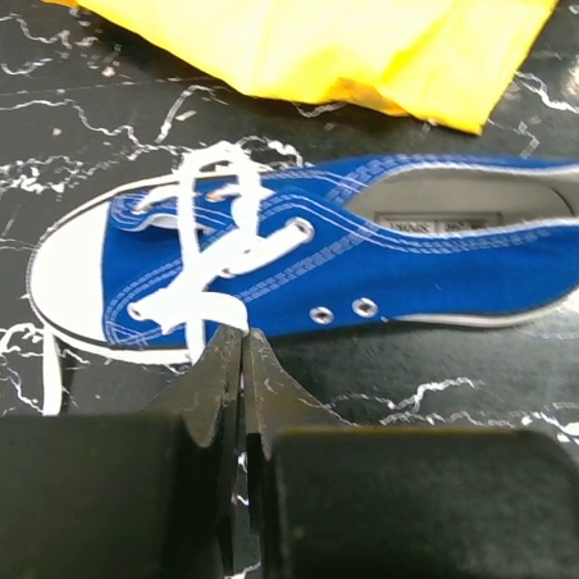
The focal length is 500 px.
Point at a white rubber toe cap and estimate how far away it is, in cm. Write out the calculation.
Location: (64, 270)
Edge pixels: (65, 332), (69, 221)
Size in the image = √((69 - 65)² + (332 - 221)²) = 111 px
Physical size ≈ 5.5 cm
Distance from the camera = focal length · physical size / size in the image = 500 · 5.5 / 111 = 24.8 cm
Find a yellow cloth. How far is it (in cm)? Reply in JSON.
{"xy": [428, 41], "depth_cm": 21.3}
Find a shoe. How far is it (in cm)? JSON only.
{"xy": [460, 240], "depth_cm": 16.1}
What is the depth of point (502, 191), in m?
0.196
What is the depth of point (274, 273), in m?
0.188
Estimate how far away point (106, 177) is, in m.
0.290
